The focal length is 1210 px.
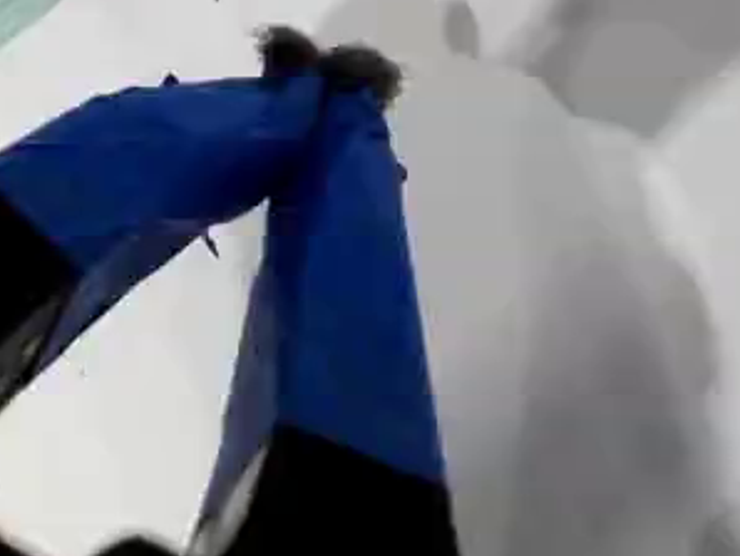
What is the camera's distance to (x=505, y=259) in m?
0.18

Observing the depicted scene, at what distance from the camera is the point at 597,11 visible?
16.7 centimetres

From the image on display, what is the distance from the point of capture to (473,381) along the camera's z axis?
191 mm

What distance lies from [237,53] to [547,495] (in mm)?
85

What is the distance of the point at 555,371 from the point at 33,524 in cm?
12.0

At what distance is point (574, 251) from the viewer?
17.7cm

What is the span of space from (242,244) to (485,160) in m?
0.05

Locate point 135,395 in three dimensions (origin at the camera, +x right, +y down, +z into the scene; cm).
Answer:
(-4.4, 2.2, 22.7)

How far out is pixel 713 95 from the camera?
16.2 centimetres

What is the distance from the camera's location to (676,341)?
17.3 centimetres

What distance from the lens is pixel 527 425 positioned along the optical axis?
18.8cm

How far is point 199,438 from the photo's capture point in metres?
0.22

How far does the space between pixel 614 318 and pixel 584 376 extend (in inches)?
0.40

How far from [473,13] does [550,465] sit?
6.8 cm

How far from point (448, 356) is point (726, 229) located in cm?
4.8

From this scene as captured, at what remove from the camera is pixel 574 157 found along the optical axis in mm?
174

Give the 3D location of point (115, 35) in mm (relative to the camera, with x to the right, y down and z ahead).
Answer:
(-45, -43, 211)

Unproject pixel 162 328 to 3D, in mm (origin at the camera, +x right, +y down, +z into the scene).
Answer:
(-38, 9, 220)
